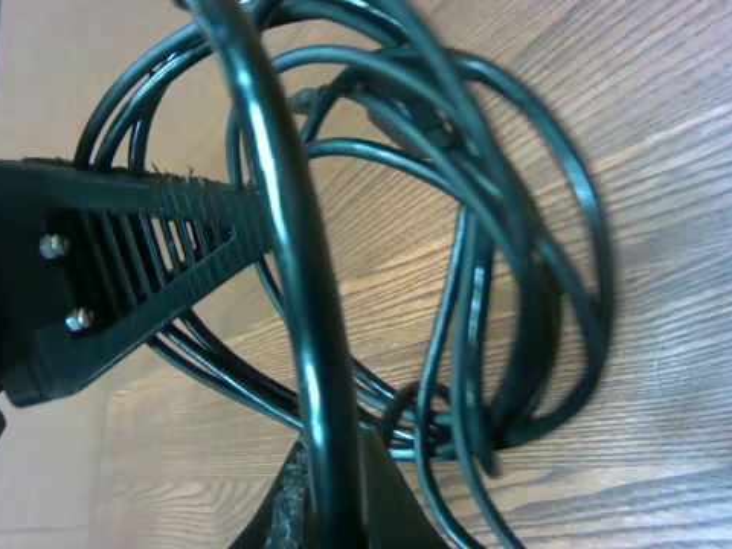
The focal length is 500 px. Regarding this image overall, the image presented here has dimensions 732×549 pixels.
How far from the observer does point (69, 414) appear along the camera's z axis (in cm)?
87.4

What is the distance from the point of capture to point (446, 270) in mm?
356

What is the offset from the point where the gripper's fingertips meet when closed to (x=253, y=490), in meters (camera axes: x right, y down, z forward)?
(-0.107, 0.177, 0.387)

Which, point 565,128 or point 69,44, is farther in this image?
point 69,44

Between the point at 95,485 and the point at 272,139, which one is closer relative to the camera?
the point at 272,139

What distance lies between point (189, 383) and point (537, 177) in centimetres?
52.6

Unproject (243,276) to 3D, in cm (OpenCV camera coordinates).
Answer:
(-15.0, 0.3, 60.0)

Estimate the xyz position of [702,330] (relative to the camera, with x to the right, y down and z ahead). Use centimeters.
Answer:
(15.5, 2.6, 23.0)

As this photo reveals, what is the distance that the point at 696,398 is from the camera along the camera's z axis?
226 millimetres

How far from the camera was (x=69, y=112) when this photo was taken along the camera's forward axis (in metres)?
0.752

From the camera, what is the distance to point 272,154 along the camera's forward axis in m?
0.060

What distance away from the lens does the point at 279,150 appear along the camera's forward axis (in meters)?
0.061

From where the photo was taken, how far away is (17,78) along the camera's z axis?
2.241 feet

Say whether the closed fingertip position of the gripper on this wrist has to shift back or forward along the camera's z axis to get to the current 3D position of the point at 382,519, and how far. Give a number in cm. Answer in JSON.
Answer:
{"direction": "back", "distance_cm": 3.3}

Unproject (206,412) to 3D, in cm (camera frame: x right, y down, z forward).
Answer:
(-19.4, 16.8, 59.7)

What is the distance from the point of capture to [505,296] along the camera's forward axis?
1.031 feet

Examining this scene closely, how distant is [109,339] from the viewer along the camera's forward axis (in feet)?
0.446

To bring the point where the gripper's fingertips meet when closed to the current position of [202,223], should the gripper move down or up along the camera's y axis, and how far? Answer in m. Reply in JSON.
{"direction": "up", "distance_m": 0.049}

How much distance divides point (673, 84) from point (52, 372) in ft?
1.010

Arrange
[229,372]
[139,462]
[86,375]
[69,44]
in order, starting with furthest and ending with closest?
[139,462]
[69,44]
[229,372]
[86,375]

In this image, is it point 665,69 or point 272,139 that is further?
point 665,69

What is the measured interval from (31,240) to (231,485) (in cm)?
45.7

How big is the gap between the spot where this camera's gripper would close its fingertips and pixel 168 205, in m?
0.088

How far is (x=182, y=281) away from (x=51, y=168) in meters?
0.045

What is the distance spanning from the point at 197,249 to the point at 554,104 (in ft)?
0.859

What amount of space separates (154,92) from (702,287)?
0.803 feet

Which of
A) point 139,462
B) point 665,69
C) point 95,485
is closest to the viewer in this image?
point 665,69
